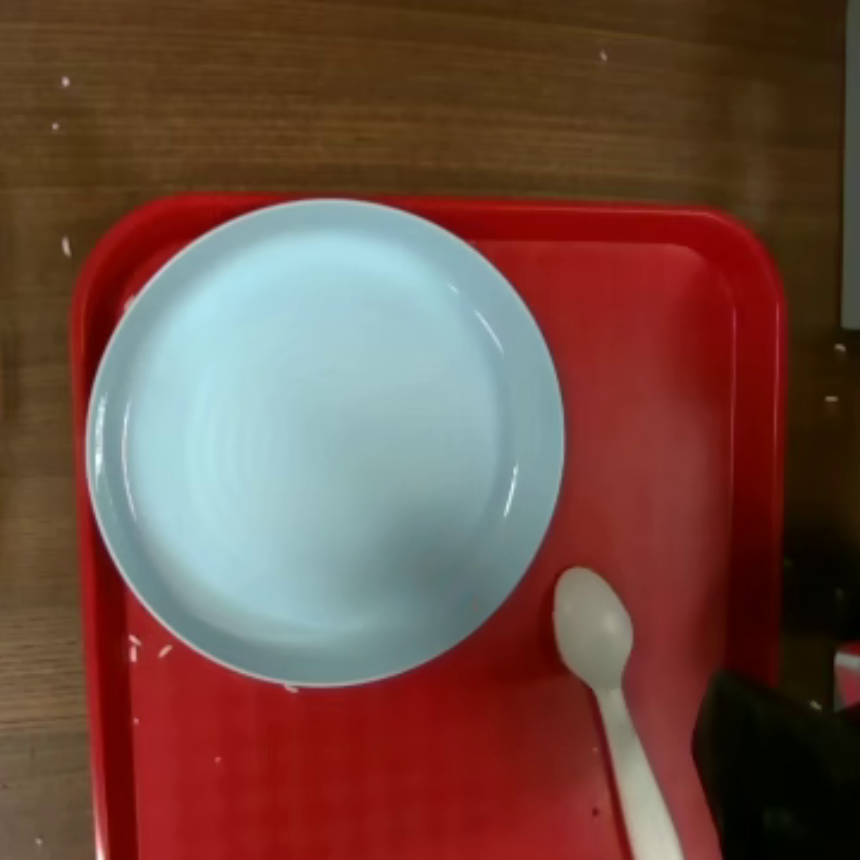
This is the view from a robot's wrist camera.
Operator: By how much should the gripper move forward to bring its tips level with the round pale blue plate @ [326, 443]? Reply in plain English.
Robot: Approx. 20.8 cm.
